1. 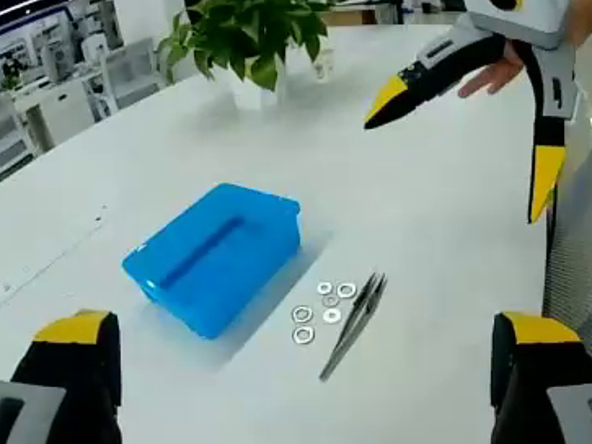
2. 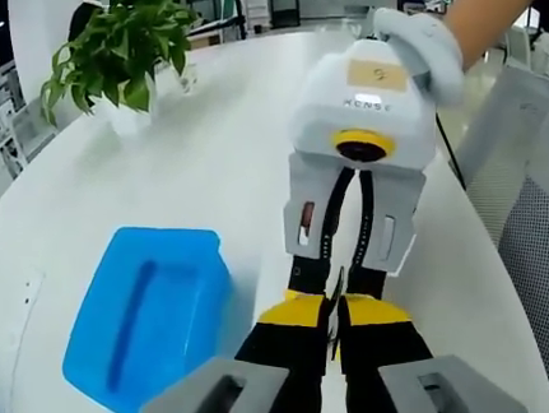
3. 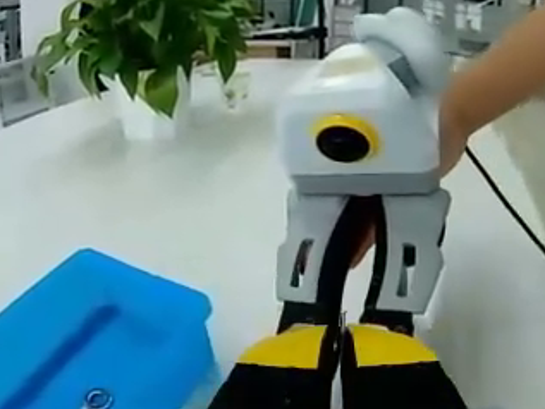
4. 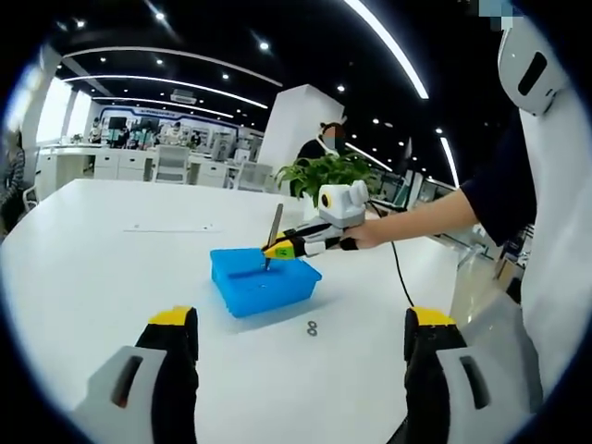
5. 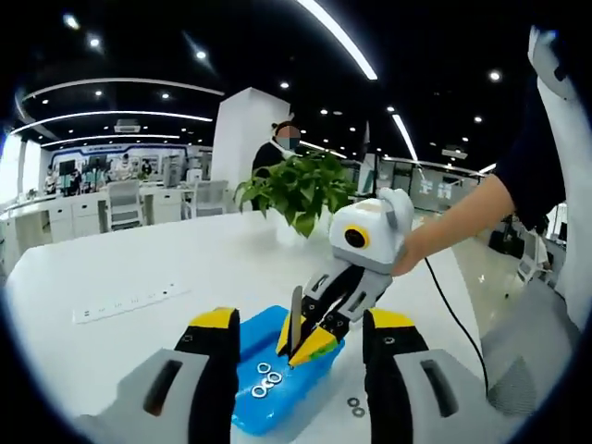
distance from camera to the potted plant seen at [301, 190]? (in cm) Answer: 54.0 cm
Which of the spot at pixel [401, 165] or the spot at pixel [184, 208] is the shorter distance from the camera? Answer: the spot at pixel [184, 208]
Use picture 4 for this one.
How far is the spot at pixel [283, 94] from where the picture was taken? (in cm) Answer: 346.7 cm
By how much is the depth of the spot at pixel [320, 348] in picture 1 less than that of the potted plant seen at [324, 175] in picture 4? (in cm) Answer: 39.7 cm
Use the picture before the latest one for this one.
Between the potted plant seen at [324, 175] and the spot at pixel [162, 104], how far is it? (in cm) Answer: 631.6 cm
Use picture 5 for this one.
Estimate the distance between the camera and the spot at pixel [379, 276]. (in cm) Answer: 18.8 cm
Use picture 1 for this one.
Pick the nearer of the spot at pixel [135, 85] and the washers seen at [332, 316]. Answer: the washers seen at [332, 316]
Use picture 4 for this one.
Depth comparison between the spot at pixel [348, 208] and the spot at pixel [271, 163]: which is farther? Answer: the spot at pixel [271, 163]
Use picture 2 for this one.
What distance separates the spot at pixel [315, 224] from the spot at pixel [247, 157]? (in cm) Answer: 25.9 cm
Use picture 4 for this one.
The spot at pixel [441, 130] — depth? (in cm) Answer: 294.1 cm
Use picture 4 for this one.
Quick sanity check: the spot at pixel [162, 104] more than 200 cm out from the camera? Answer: yep
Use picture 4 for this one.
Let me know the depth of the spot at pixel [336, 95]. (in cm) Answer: 337.6 cm
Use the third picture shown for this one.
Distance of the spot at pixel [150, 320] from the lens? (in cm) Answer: 23.9 cm
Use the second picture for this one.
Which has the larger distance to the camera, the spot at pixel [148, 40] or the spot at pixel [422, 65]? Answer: the spot at pixel [148, 40]
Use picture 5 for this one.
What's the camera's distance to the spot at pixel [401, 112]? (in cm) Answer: 334.6 cm
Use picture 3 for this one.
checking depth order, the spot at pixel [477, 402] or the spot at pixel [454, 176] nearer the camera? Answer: the spot at pixel [477, 402]
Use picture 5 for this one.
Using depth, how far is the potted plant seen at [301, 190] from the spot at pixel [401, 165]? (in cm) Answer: 571.6 cm
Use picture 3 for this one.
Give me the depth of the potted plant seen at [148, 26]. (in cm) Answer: 43.0 cm
